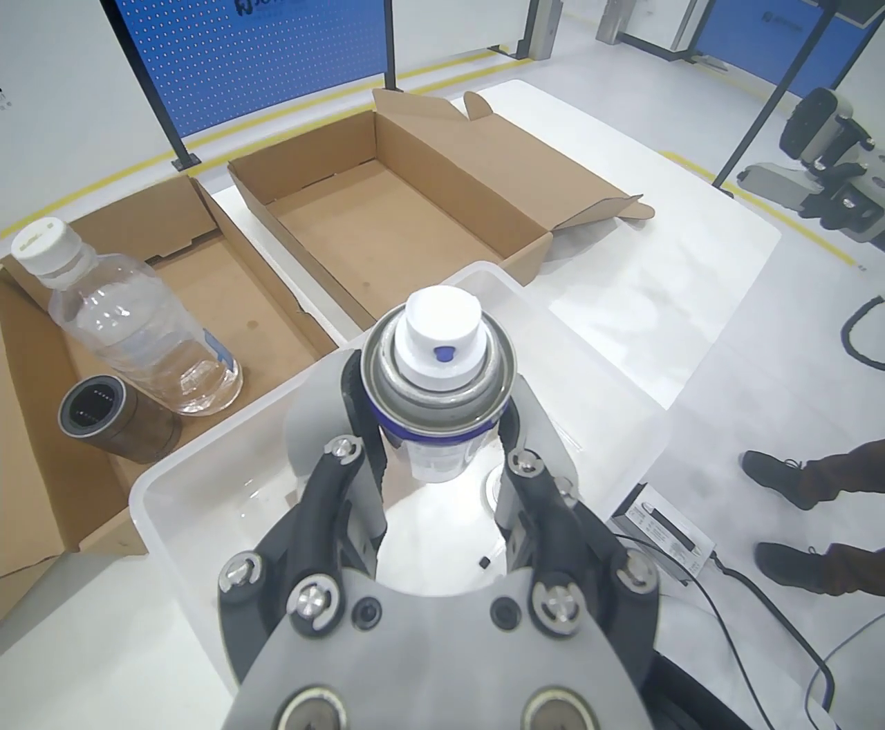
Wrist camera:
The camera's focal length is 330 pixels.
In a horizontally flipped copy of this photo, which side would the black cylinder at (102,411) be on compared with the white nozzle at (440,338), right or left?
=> right
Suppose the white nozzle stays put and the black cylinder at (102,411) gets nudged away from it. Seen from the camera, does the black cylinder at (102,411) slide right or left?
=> left
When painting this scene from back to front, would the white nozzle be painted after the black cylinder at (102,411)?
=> yes
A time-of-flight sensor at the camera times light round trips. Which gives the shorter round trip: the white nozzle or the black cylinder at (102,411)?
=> the white nozzle
